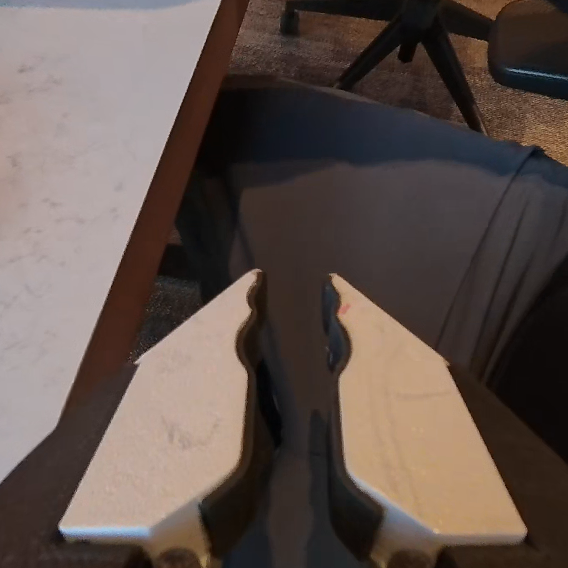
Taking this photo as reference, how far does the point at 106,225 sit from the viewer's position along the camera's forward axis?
5.97 inches

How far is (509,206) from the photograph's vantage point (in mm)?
278

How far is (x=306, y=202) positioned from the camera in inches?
11.22

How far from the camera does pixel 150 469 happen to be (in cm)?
7.1

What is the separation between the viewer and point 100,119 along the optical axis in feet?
0.57

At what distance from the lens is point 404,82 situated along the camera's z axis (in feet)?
3.92

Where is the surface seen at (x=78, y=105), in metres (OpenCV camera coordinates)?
(-0.077, -0.066, 0.178)

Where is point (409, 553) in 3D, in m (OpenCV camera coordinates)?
(0.017, 0.037, 0.058)

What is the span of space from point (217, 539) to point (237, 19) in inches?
9.82

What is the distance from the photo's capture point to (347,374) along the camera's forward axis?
0.299 feet

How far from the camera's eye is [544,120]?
1183mm

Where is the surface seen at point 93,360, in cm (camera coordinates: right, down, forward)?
(-5.6, 2.4, 13.3)

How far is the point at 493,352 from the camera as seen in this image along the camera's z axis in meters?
0.23
